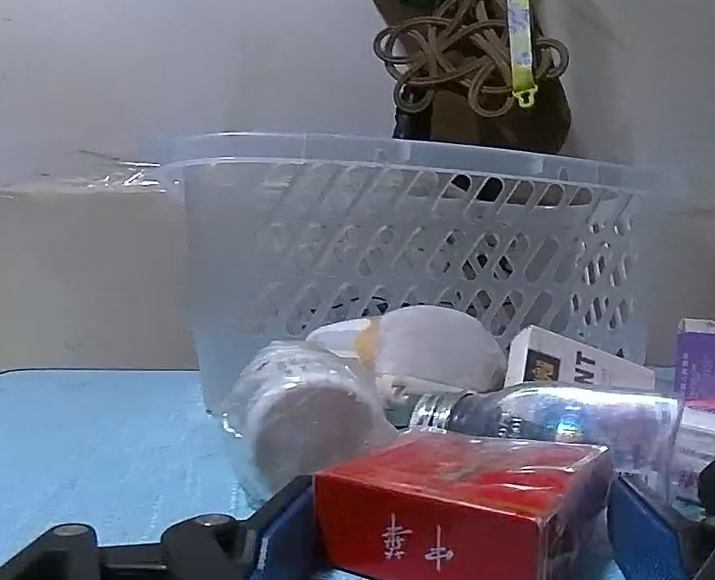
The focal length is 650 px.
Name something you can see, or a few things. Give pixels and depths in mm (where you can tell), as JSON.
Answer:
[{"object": "clear bottle", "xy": [545, 421]}, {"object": "basket", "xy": [414, 239], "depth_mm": 291}, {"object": "red box", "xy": [466, 530], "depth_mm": 119}]

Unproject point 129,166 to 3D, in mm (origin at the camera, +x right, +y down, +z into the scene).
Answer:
(-415, -225, 1105)

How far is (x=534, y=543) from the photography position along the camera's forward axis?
111 mm

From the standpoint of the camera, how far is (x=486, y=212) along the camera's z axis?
0.292 meters

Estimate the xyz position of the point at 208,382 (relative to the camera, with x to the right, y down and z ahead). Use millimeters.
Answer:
(-72, 43, 303)

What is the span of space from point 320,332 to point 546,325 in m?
0.125

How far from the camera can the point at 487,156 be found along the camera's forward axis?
0.285m

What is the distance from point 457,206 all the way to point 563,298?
7.4cm

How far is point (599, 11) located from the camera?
1.185 meters

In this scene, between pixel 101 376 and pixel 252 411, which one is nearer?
pixel 252 411

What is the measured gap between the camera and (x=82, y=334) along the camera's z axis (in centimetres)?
108.6

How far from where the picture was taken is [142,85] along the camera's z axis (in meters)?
1.109

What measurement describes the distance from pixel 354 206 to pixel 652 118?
113.0 centimetres

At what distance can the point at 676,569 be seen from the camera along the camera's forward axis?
9.3 centimetres

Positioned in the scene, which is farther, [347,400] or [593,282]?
[593,282]

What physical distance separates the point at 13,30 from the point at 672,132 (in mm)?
1354

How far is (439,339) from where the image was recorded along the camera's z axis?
233 millimetres

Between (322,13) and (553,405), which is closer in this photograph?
(553,405)
